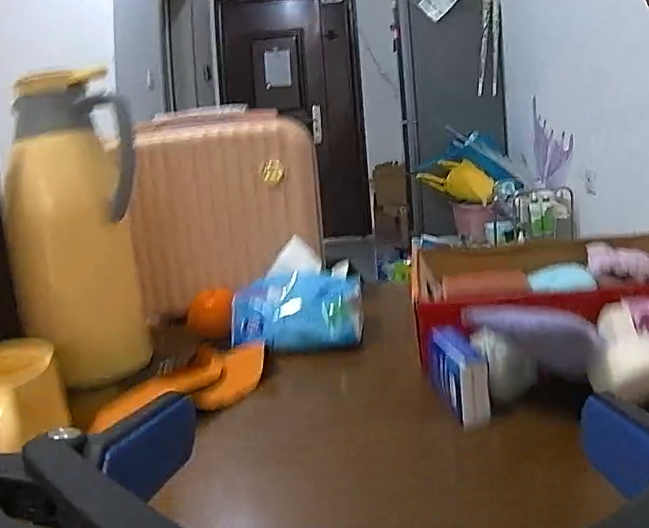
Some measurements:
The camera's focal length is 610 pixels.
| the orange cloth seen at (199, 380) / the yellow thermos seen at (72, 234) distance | 0.18 meters |
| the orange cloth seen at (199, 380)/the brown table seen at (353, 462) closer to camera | The brown table |
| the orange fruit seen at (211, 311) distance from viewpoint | 0.67 meters |
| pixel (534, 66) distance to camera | 2.54 meters |
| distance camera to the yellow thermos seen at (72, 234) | 0.55 meters |
